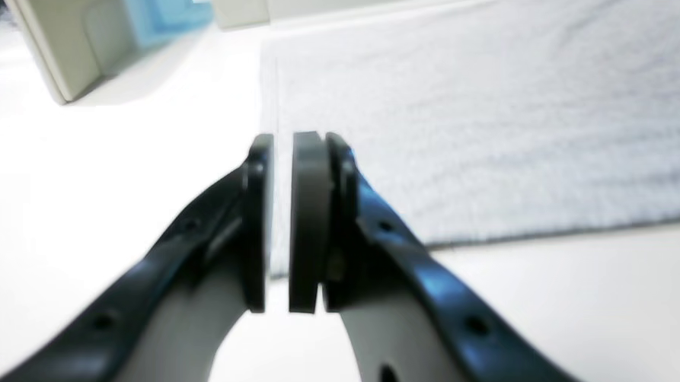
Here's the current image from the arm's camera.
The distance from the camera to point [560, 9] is 541 millimeters.
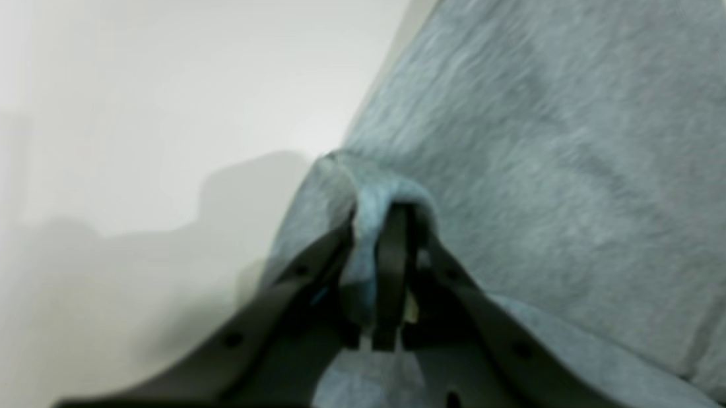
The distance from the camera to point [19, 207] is 114 millimeters.
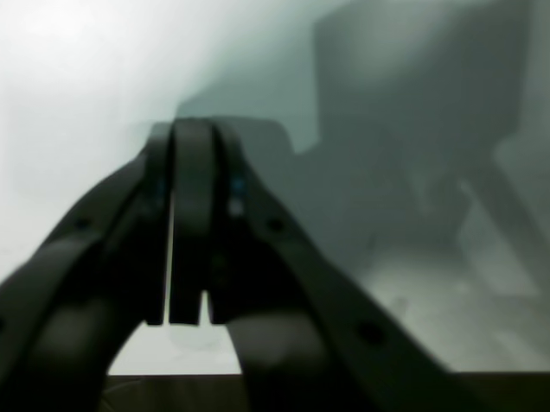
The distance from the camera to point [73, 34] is 114 millimeters.
